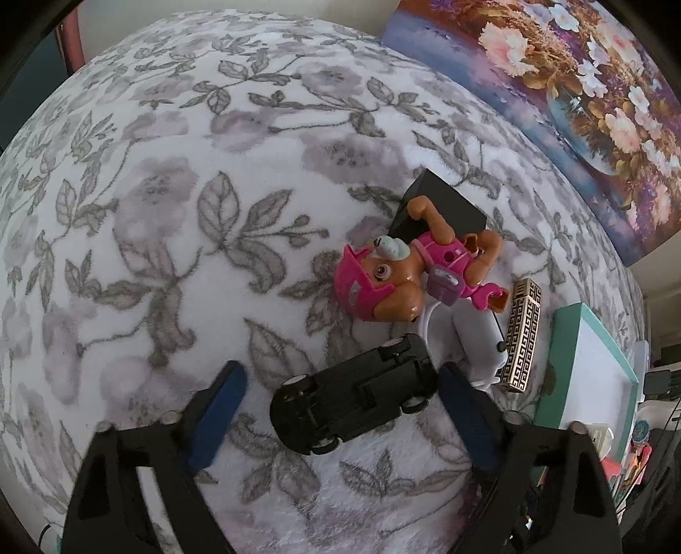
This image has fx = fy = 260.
depth reading for the matte black charger seen at (442, 204)	13.2cm
depth reading for the spot at pixel (298, 171)	14.8cm
depth reading for the fleecy white blanket seen at (170, 212)	12.4cm
depth reading for the glossy black toy car seen at (353, 404)	10.1cm
depth reading for the spot at pixel (314, 313)	13.0cm
depth reading for the spot at pixel (454, 275)	10.1cm
closer to viewer the spot at pixel (434, 362) vs the spot at pixel (453, 383)	the spot at pixel (453, 383)
measured depth of the spot at pixel (189, 328)	11.4cm
